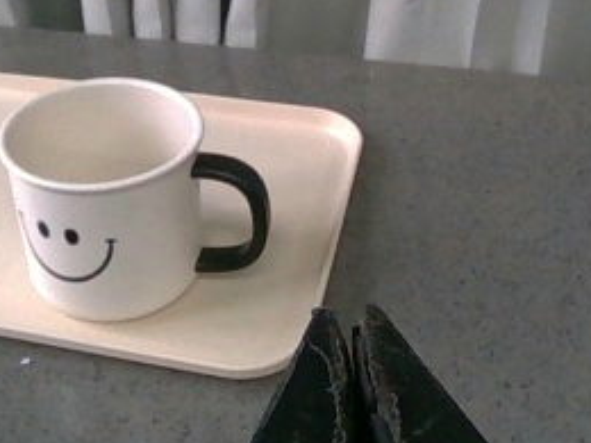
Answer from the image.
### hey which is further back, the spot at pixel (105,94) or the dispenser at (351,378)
not in this picture

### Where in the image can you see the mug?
(105,196)

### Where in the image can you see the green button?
not in this picture

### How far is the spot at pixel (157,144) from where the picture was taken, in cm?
45.0

